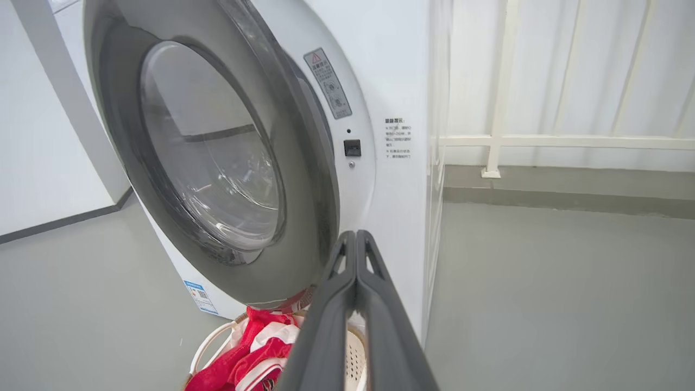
From the camera, how far is the spot at <65, 146>, in meters? 1.469 metres
please estimate depth for the spot at <203, 95>
Use meters. 0.403 metres
Find the depth of the spot at <234, 240>. Use meters. 0.496 metres
Need the farther of the spot at <252, 339> and the spot at <537, 269> from the camera. The spot at <537, 269>
What's the camera depth reading for the spot at <625, 131>, in meters? 1.006 metres
How much distance separates the camera from the spot at <314, 88>, in meters? 0.347 metres
what is distance between the spot at <314, 88> and the spot at <537, 269>
Use meters. 0.844 metres
